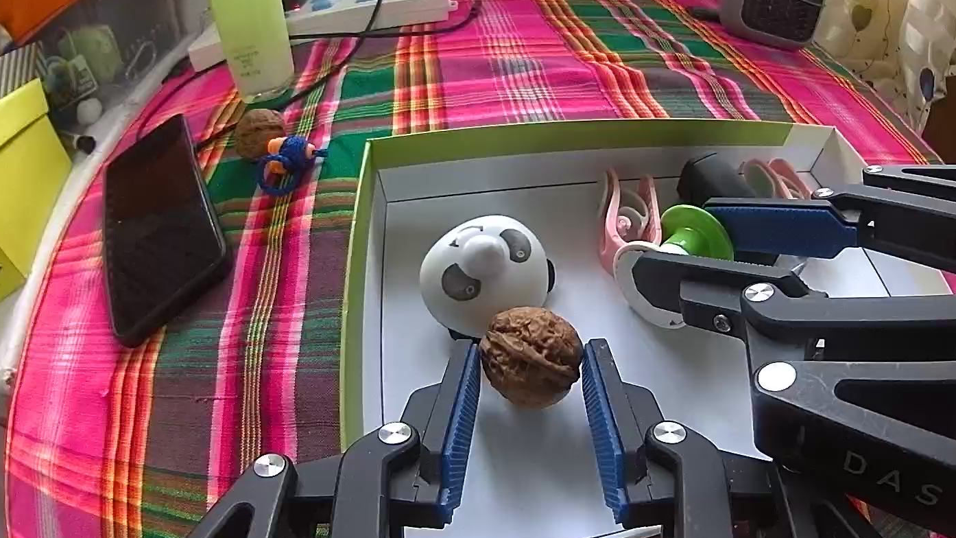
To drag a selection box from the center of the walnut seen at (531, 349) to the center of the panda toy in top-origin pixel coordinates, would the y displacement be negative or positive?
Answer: negative
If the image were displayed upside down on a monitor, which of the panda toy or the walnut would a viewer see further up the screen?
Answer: the walnut
